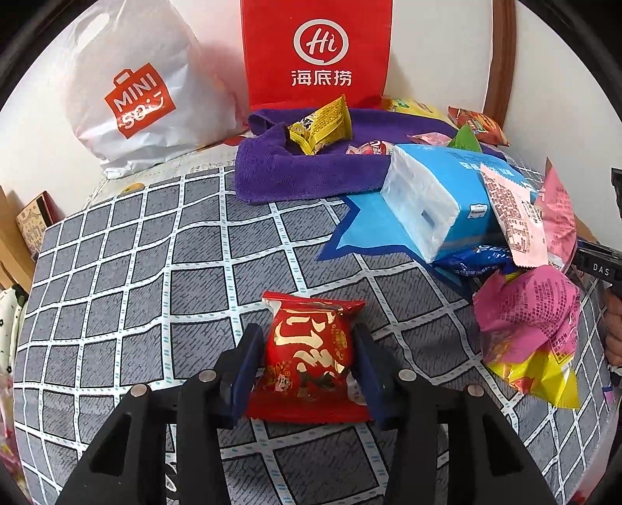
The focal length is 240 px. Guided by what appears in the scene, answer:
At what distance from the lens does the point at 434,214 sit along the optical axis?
5.49 inches

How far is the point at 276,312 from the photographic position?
11.9 centimetres

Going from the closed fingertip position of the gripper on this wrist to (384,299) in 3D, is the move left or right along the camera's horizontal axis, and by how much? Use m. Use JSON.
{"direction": "right", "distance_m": 0.046}

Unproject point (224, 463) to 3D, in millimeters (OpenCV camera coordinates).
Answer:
(-37, 87, 76)

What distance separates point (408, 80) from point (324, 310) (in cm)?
58.6

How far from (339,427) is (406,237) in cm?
14.1

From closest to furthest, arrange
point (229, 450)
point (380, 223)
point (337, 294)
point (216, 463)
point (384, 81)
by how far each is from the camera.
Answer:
point (216, 463) → point (229, 450) → point (337, 294) → point (380, 223) → point (384, 81)

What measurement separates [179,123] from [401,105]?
38.4cm

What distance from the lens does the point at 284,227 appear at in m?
0.176

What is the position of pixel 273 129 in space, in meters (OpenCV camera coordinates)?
(-0.034, -0.142, 0.210)

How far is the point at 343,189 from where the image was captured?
0.197m

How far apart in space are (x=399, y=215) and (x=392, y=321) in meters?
0.097

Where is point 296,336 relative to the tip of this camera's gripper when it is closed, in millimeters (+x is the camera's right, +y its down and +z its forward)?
(-4, -8, -35)

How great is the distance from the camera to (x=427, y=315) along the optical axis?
0.129 m

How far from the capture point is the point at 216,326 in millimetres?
126

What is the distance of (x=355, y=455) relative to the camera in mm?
80

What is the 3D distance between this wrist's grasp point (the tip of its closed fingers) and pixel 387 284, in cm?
5.8

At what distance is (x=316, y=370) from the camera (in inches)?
3.46

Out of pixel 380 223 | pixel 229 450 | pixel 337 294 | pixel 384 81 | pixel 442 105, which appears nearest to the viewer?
pixel 229 450

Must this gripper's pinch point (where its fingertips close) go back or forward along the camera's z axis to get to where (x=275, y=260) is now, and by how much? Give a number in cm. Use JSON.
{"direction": "forward", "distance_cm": 2.6}

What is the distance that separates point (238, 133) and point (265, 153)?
0.739 feet

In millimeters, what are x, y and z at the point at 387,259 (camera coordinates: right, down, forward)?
(55, -7, 157)

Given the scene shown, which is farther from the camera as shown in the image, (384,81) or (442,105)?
(442,105)

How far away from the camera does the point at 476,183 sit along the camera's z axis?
0.417ft

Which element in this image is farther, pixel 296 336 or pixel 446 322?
pixel 446 322

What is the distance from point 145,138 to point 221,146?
0.386 ft

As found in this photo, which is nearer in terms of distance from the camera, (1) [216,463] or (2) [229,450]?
(1) [216,463]
